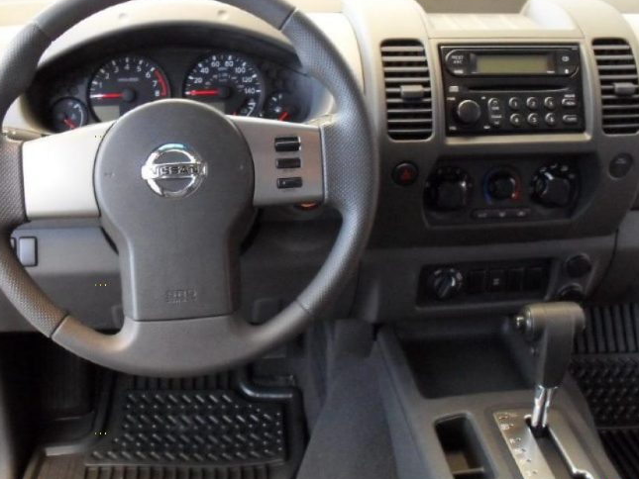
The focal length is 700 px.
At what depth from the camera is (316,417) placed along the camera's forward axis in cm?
160

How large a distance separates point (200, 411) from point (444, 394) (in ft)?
2.04

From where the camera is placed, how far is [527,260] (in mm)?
1348

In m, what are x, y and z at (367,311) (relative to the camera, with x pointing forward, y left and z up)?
(1.36, -0.09, -0.14)

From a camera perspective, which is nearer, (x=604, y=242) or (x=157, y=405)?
(x=604, y=242)

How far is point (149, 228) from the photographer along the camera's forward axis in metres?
0.94

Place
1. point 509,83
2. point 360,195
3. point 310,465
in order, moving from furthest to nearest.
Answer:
point 310,465
point 509,83
point 360,195

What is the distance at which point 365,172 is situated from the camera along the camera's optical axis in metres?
0.98

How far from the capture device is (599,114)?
1181mm

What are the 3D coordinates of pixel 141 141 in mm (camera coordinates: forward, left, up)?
(927, 239, 132)

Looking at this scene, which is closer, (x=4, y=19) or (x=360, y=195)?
(x=360, y=195)

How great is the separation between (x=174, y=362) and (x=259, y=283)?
0.33 meters

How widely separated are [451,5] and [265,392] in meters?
0.98

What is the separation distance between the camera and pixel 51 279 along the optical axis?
1.21 meters

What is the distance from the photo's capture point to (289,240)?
1224mm

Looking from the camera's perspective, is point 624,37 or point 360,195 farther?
point 624,37

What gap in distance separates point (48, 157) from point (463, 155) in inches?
25.4

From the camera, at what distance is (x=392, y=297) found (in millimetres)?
1326

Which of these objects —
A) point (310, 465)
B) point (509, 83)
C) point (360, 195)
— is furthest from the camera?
point (310, 465)

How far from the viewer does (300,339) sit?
5.62 ft

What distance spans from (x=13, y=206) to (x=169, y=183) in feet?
0.70

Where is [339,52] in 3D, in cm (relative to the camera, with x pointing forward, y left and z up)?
(95, -3, 25)

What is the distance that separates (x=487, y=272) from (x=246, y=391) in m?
0.69
